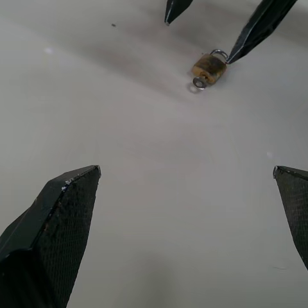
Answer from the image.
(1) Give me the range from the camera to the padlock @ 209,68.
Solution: Approximately 20.7 cm.
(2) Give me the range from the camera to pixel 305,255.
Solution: Approximately 7.8 cm.
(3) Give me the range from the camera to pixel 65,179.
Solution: Approximately 7.8 cm.
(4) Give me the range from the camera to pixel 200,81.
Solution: Approximately 20.9 cm.
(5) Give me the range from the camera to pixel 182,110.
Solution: Approximately 19.3 cm.
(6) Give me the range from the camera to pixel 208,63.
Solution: Approximately 20.9 cm.
